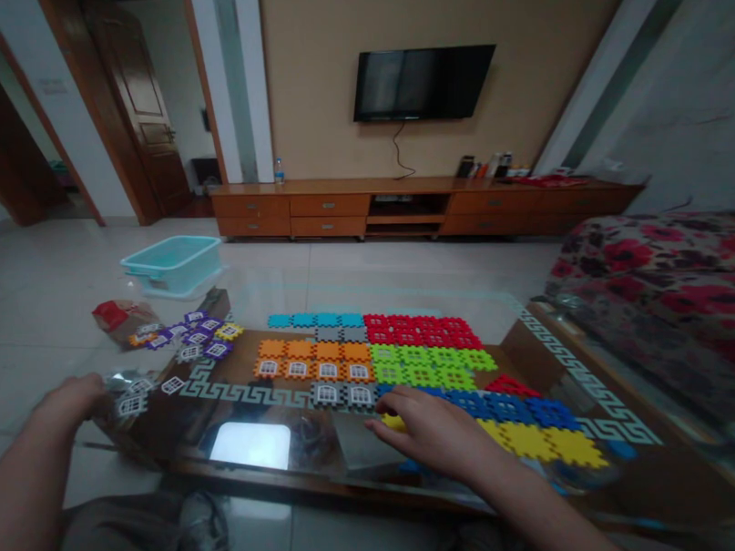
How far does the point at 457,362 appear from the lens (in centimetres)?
57.4

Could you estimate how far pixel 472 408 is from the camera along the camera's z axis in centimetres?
49.2

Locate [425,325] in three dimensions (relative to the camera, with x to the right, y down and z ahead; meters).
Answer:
(0.118, 0.144, 0.671)

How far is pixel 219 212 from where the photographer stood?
1.693 meters

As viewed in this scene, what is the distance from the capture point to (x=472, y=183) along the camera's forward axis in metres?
2.320

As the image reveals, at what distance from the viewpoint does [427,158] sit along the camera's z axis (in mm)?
2104

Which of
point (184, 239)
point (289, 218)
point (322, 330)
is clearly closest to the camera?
point (322, 330)

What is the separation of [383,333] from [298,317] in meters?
0.191

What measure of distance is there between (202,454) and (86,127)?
263.4cm

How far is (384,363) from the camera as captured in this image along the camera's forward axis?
0.543 metres

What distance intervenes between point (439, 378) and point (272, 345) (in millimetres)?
306

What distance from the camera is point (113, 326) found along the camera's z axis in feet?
2.979

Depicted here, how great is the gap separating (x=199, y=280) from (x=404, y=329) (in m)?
0.547

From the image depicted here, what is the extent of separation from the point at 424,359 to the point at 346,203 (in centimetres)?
156.8

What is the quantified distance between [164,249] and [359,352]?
652mm

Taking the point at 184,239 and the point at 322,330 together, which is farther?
the point at 184,239

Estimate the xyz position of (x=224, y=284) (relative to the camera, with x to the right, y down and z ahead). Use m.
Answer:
(-1.325, 0.117, 2.425)

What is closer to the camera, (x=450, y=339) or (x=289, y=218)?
(x=450, y=339)

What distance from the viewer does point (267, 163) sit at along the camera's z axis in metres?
1.902

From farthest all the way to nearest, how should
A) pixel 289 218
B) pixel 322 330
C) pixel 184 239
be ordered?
pixel 289 218 → pixel 184 239 → pixel 322 330

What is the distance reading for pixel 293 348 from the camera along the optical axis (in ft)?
1.781

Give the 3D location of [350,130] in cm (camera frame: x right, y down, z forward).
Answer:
(-11.2, -126.8, 187.9)
